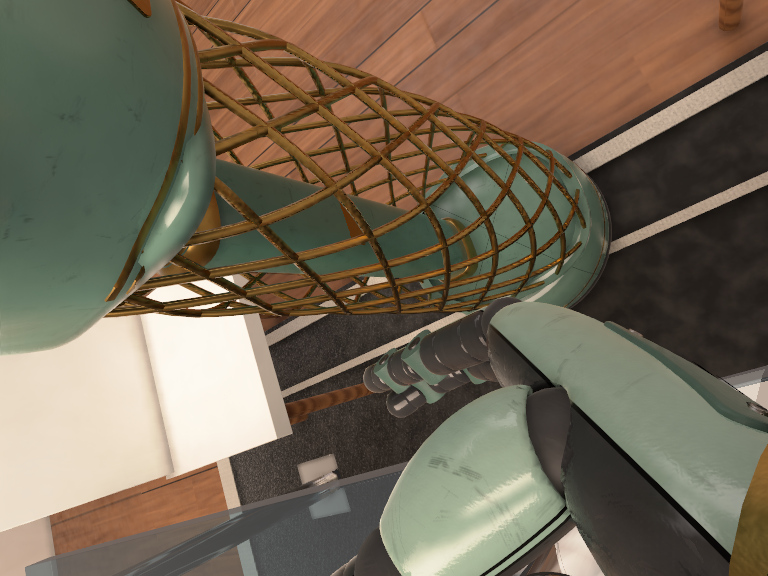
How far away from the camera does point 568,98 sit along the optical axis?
1063 mm

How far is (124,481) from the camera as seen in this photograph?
3.427 ft

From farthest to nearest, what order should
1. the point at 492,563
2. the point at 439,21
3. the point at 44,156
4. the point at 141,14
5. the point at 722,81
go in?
the point at 439,21
the point at 722,81
the point at 141,14
the point at 44,156
the point at 492,563

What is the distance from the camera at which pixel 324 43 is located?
4.916 ft

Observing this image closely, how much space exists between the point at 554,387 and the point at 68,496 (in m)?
1.18

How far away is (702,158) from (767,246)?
0.20 m

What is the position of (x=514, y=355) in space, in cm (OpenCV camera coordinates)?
(2.6, 1.4, 9.4)

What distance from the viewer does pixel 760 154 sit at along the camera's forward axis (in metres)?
0.85

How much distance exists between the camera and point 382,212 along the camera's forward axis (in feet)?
2.43

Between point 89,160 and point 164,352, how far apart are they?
104.2 centimetres

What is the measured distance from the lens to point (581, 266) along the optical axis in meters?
0.88

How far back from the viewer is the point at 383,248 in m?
0.70

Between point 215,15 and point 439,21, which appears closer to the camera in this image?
point 439,21

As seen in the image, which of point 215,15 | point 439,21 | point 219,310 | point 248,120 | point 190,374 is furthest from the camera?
point 215,15

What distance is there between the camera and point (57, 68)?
0.660 ft

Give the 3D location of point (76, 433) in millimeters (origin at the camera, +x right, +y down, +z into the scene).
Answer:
(-673, 319, 1012)

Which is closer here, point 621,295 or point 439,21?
point 621,295

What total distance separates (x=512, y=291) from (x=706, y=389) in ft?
2.69

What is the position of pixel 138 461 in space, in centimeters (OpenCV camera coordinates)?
(-57.6, 40.7, 108.4)

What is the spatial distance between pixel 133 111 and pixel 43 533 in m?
3.42

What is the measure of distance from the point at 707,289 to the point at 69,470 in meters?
1.35

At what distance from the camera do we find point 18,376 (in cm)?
97.4
